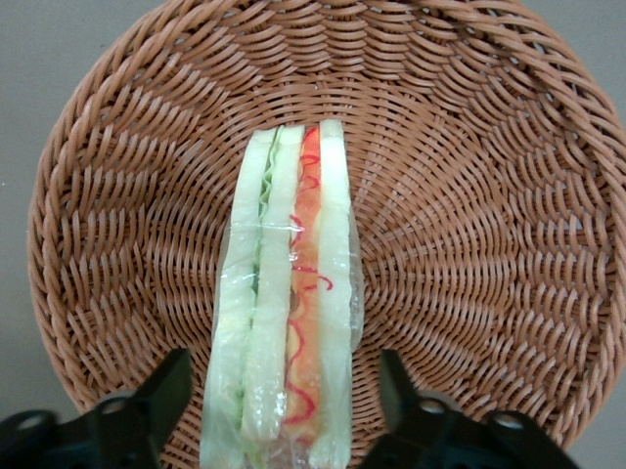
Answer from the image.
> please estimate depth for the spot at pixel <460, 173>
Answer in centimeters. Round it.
It's about 21 cm away.
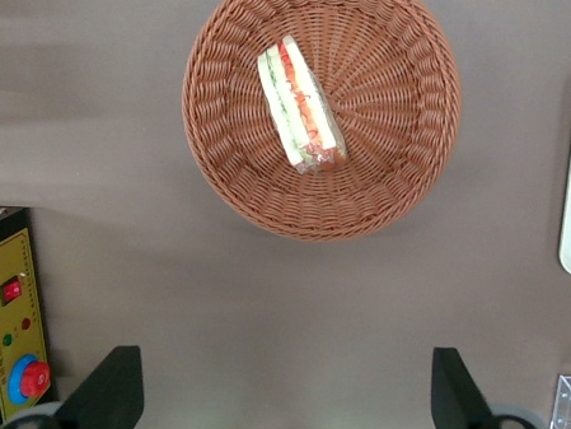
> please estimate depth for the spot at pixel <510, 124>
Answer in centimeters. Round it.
It's about 55 cm away.
